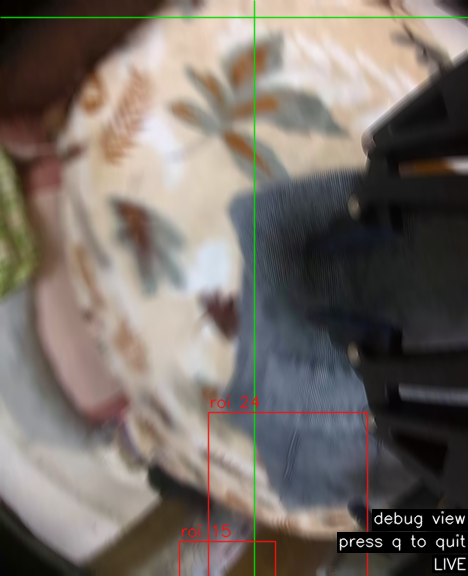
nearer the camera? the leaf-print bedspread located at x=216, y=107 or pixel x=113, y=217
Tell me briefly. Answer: Closer: the leaf-print bedspread located at x=216, y=107
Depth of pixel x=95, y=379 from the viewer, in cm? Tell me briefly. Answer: Its depth is about 47.5 centimeters.
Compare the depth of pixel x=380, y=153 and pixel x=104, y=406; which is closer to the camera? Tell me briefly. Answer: Pixel x=380, y=153 is the nearer one.
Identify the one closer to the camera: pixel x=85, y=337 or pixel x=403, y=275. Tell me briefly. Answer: I'd say pixel x=403, y=275.
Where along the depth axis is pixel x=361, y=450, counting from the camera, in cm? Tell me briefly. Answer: It's 15.7 centimeters away.
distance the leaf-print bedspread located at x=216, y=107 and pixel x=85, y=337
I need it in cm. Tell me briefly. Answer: Around 61.1 centimeters.
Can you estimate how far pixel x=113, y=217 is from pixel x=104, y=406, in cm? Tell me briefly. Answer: 59.8 centimeters
